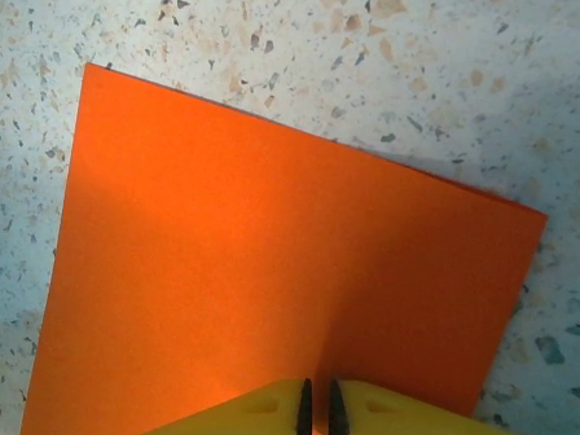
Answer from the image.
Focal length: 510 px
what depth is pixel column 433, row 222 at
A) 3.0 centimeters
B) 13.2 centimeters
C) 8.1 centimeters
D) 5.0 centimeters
C
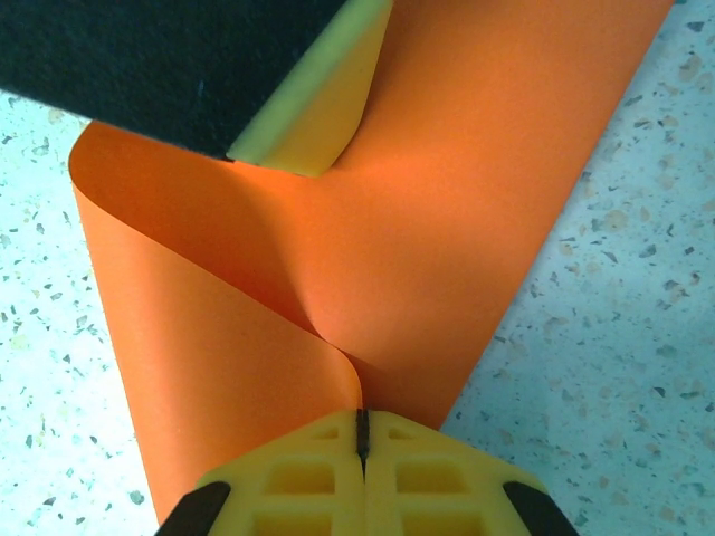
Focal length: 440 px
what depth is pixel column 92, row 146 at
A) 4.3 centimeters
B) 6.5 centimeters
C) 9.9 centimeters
C
